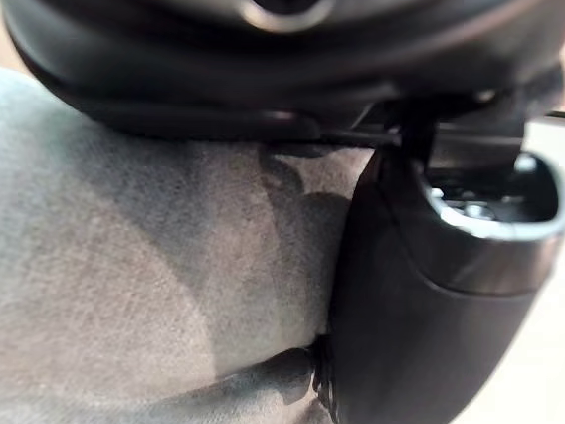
(1) The point at (311, 295) is how far from the camera? No need to be exact.
Solution: It's roughly 3 inches from the lens.
(2) Can you estimate how far the point at (234, 417) is from the point at (245, 331)? No need to be exact.
Solution: Somewhere around 1 inch.
(3) From the camera, how far is the point at (276, 386)? No need to be exact.
Solution: Around 3 inches.
(4) If I'm looking through this camera, how far away is the point at (245, 331)? No need to be exact.
Solution: It's about 3 inches away.
(5) What depth would a depth sensor at the camera report for the point at (264, 283)? No need to be exact.
Solution: Roughly 3 inches from the viewpoint.
(6) Please report the distance between the lens and the point at (234, 417). No need to be exact.
Solution: It's roughly 3 inches from the lens.
